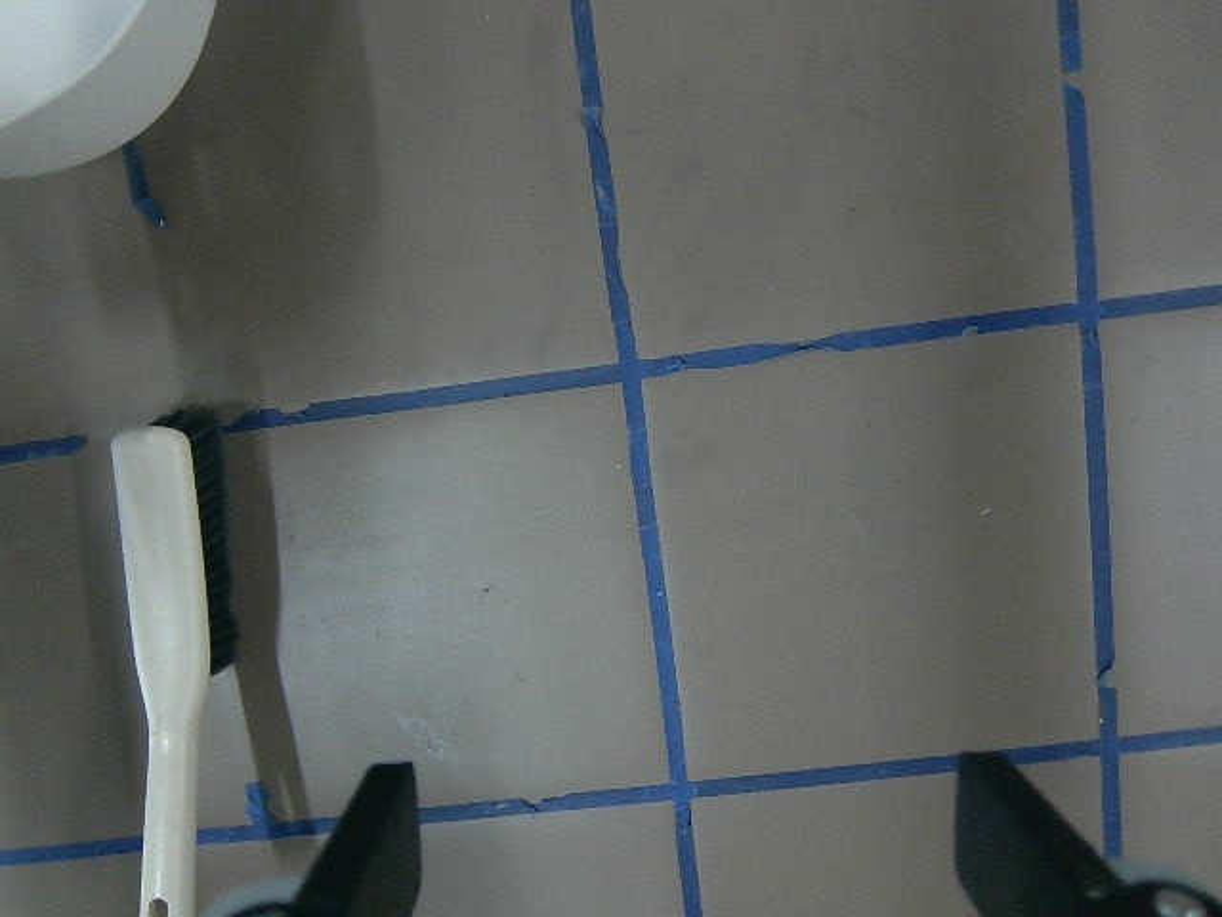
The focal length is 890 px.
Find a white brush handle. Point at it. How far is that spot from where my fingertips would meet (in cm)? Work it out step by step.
Where the fingertips would meet: pixel (680, 778), depth ≈ 16.0 cm
White brush handle: pixel (155, 476), depth ≈ 43.2 cm
Ahead = object depth - fingertip depth = 43.2 - 16.0 = 27.2 cm
Right of the fingertips ≈ -23.5 cm
Down from the fingertips ≈ -4.9 cm
Distance = sqrt(ahead^2 + right^2 + down^2) = sqrt(27.2^2 + (-23.5)^2 + (-4.9)^2) = 36.3 cm
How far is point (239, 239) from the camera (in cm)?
46.7
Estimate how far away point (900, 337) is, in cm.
45.9
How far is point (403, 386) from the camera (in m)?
0.475
